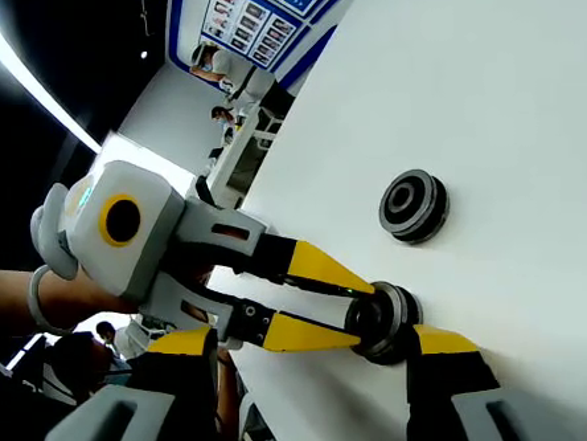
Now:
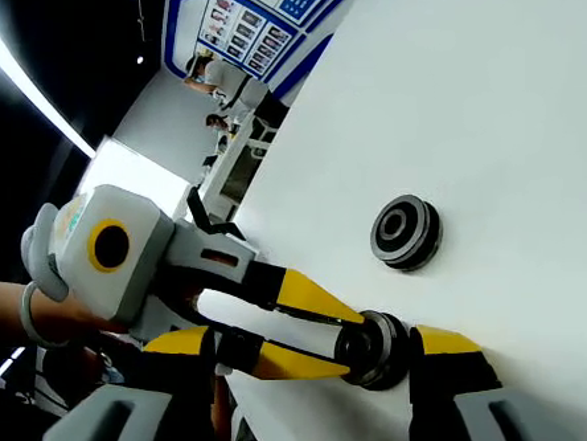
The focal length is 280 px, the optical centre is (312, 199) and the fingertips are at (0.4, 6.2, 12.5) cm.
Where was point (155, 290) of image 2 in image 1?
[165, 267]
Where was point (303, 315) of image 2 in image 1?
[313, 287]
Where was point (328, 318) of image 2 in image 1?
[339, 288]
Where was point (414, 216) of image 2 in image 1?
[421, 189]
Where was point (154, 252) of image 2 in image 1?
[164, 228]
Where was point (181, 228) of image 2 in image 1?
[192, 205]
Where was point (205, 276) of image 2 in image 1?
[216, 250]
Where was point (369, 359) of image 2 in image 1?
[379, 330]
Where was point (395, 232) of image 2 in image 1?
[403, 204]
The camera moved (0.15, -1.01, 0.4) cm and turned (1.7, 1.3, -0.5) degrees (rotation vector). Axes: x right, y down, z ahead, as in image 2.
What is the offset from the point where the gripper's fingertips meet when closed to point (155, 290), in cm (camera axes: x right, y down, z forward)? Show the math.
Match in image 1: (165, 267)
Lens distortion: too large to triangulate
Depth by eye ~ 13.7 cm
Right of the camera ~ -9.0 cm
Down from the camera ~ 5.2 cm
From the fingertips = (right, down, depth) - fingertips = (-9.0, 5.2, 13.7) - (0.4, 6.2, 12.5) = (-9.4, -1.0, 1.2) cm
Would the fingertips close on that exact spot? no
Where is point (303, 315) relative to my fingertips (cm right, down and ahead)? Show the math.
Match in image 1: (313, 287)
Lens distortion: too large to triangulate
Depth by eye ~ 13.7 cm
Right of the camera ~ -0.4 cm
Down from the camera ~ 6.0 cm
From the fingertips = (right, down, depth) - fingertips = (-0.4, 6.0, 13.7) - (0.4, 6.2, 12.5) = (-0.8, -0.2, 1.2) cm
Would the fingertips close on that exact spot? maybe
